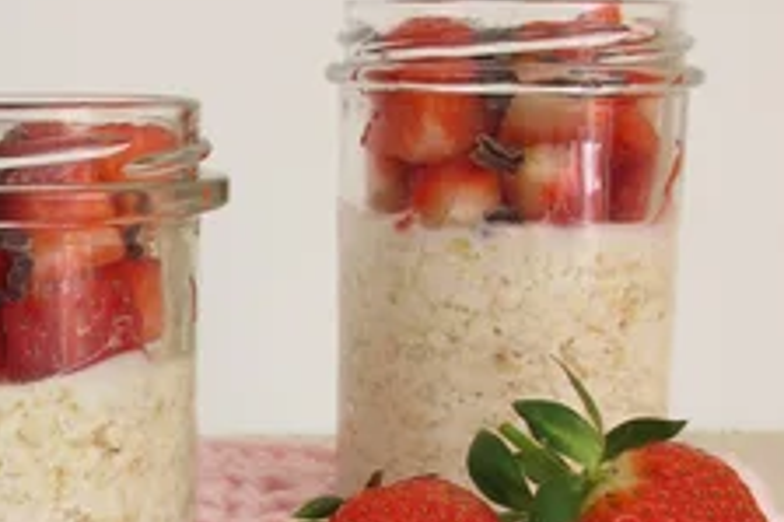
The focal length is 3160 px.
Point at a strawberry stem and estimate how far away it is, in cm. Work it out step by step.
Position in the image: (554, 464)
Opposite edges: (484, 499), (680, 422)
Apparent span = sqrt((680 - 484)**2 + (499 - 422)**2) = 211 px
Real span ~ 3.8 cm
Distance = focal length * real span / apparent span = 3160 * 3.8 / 211 = 56.9 cm
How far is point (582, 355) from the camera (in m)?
0.643
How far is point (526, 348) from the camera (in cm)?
64.2
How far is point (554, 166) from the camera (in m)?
0.636
